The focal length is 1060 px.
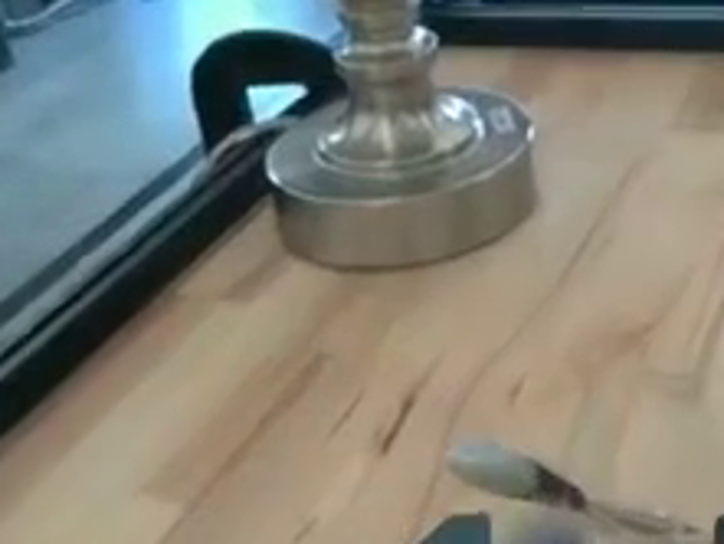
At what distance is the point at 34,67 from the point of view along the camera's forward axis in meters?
3.54

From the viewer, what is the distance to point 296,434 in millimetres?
380

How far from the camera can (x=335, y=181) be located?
0.47m

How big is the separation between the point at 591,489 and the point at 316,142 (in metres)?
0.24

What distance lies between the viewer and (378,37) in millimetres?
464

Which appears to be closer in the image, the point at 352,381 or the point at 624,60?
the point at 352,381

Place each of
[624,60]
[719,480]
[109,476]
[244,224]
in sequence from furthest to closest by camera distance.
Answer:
[624,60] > [244,224] > [109,476] > [719,480]

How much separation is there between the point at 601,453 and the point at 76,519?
0.18 metres

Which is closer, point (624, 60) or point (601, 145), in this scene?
point (601, 145)

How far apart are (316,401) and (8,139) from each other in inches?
111.77

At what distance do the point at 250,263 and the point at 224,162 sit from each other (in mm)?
81

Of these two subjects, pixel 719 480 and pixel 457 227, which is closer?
pixel 719 480

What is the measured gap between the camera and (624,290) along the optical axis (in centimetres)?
41.8

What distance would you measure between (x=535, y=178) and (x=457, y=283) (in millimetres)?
94

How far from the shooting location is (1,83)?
11.399ft

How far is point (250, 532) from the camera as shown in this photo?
1.120 ft

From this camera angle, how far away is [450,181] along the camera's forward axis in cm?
45.9

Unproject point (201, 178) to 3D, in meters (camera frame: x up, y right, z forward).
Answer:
(0.044, -0.076, 0.538)

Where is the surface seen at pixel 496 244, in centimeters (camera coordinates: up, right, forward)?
(1.2, 6.0, 46.7)

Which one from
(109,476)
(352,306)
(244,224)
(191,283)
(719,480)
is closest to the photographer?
(719,480)

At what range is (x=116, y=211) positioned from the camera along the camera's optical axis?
2543mm

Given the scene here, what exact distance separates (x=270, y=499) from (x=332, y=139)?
19.9cm

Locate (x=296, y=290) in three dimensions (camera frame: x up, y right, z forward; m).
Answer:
(-0.009, -0.027, 0.466)
